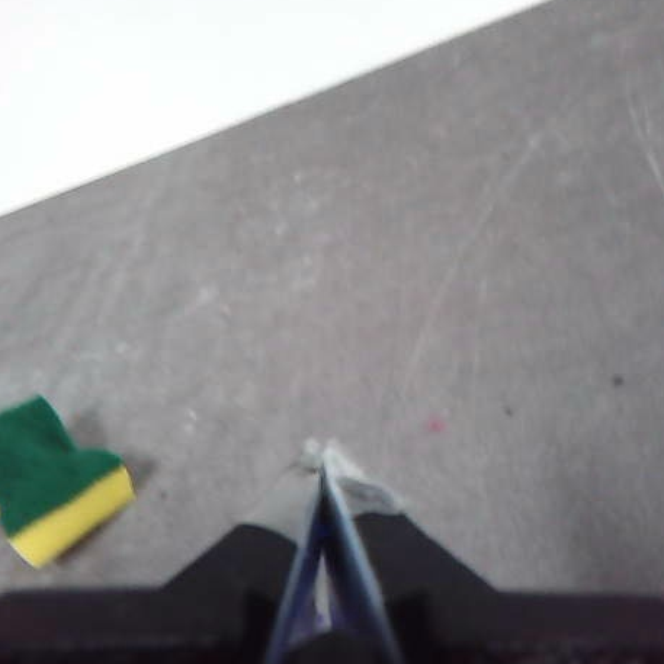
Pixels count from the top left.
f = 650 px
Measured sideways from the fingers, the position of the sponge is 174mm to the left.
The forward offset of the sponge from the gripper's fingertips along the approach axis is 217mm.
